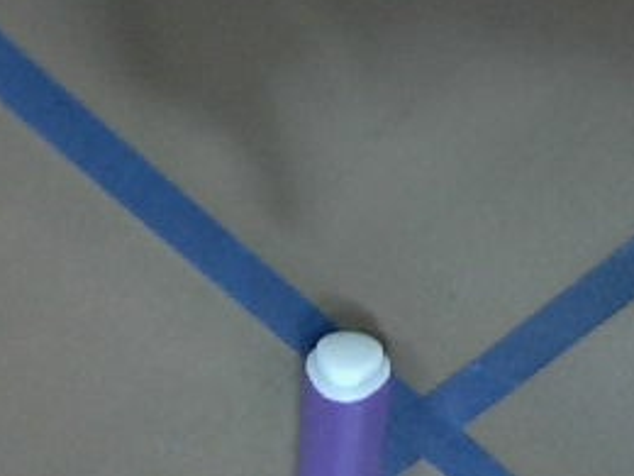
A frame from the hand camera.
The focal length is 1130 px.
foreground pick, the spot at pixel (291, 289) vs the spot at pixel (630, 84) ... The spot at pixel (630, 84).
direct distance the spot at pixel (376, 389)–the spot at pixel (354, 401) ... 0.005 m.
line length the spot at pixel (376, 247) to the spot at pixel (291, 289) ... 0.018 m.
